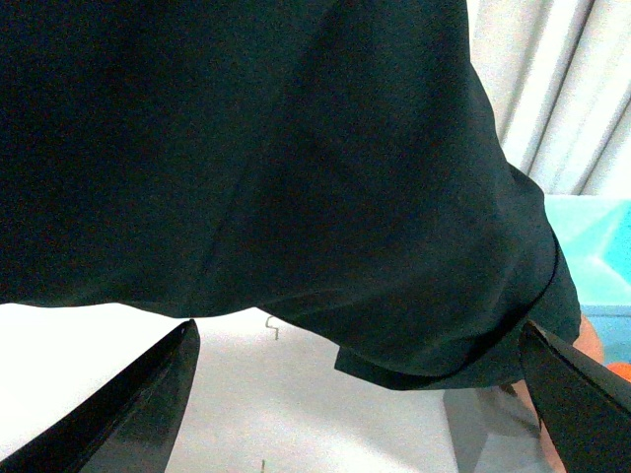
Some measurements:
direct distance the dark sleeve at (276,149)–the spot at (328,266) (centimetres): 3.1
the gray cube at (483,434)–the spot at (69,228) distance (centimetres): 30.4
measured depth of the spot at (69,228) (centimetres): 7.0
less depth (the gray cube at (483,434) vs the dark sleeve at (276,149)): dark sleeve
